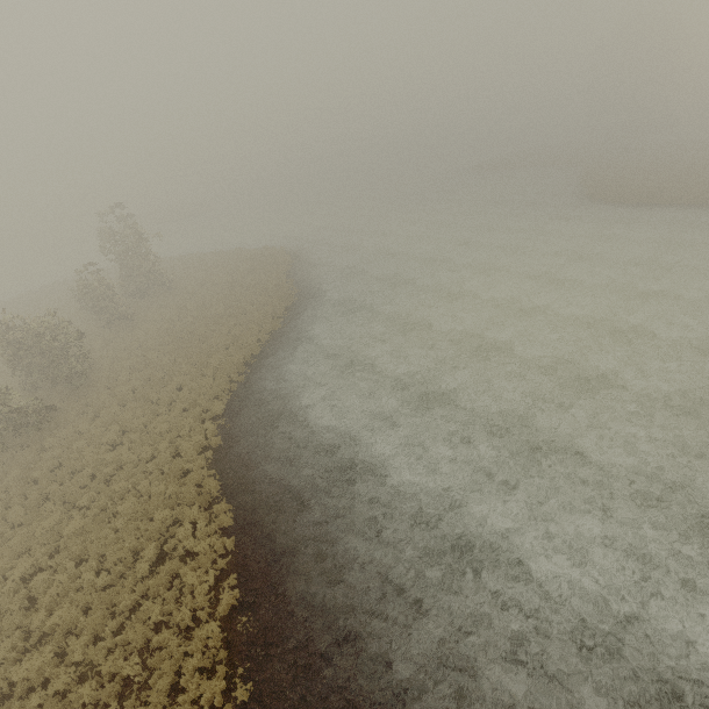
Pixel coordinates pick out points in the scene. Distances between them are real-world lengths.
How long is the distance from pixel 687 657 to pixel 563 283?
2224 cm

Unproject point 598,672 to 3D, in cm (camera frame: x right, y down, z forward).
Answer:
(566, 737, 869)

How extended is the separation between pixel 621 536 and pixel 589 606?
2569 mm

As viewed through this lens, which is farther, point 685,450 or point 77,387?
point 77,387

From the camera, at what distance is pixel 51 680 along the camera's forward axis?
9.79 m

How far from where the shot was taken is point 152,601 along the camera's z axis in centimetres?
1137

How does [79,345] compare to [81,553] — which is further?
[79,345]

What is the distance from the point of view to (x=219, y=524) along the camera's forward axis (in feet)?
42.9

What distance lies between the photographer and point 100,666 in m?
9.51

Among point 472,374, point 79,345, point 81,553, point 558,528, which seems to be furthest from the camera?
point 79,345

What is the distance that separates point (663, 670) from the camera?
28.2 ft

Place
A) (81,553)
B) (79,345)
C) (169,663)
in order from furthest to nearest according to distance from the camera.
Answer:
1. (79,345)
2. (81,553)
3. (169,663)

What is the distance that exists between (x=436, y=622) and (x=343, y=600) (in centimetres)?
259

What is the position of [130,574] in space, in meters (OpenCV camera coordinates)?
(-7.19, 7.07, 12.11)

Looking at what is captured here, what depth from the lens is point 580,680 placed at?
8613 mm

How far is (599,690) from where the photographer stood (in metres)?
8.43

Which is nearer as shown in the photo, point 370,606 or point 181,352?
point 370,606
